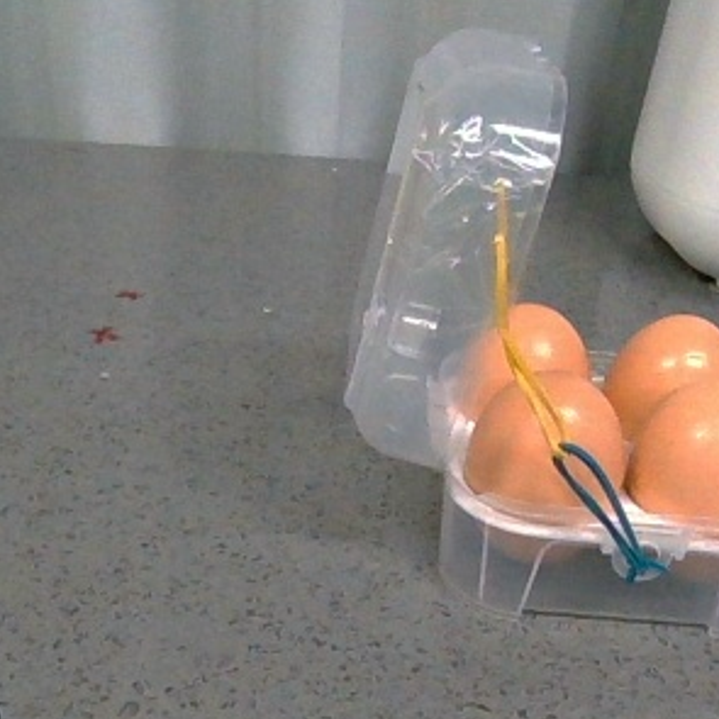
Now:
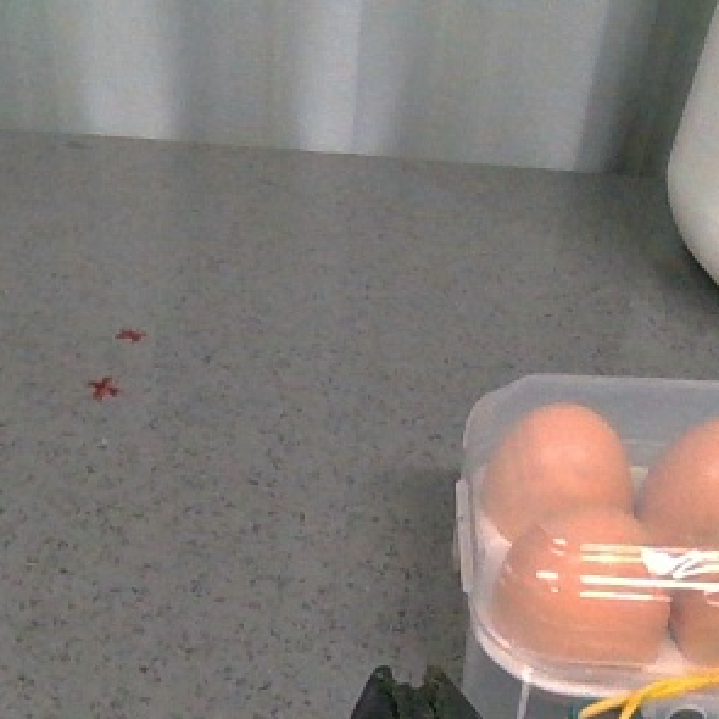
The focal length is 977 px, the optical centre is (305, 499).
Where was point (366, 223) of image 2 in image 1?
[350, 211]
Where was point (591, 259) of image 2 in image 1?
[561, 239]
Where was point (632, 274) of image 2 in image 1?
[600, 250]
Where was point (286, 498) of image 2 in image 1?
[275, 418]
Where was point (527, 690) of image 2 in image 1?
[497, 538]
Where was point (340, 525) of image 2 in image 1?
[325, 437]
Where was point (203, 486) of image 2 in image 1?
[198, 408]
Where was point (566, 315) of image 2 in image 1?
[538, 281]
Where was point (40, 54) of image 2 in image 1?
[40, 65]
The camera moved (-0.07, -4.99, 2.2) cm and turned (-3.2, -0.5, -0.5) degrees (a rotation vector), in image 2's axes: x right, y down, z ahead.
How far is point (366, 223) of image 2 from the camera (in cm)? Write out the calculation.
Same point in image 1: (350, 211)
Lens distortion: small
Corrected for the turn = (350, 211) rotated by (3.2, 0.5, 0.5) degrees = (362, 151)
Parallax in y = 151 - 223 = -72 px
Pixels from centre = 151 - 499 = -348 px
Depth = (focal length * move down - pixels from centre * move ahead) / parallax = (977 * (-4.99) - (-348) * 2.2) / (-72) = (-4875.23 - (-765.6)) / (-72) = -4109.63 / (-72) = 57.1 cm
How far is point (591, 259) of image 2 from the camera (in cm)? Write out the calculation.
Same point in image 1: (561, 239)
Lens distortion: small
Corrected for the turn = (561, 239) rotated by (3.2, 0.5, 0.5) degrees = (577, 181)
Parallax in y = 181 - 259 = -78 px
Pixels from centre = 181 - 499 = -318 px
Depth = (focal length * move down - pixels from centre * move ahead) / parallax = (977 * (-4.99) - (-318) * 2.2) / (-78) = (-4875.23 - (-699.6)) / (-78) = -4175.63 / (-78) = 53.5 cm
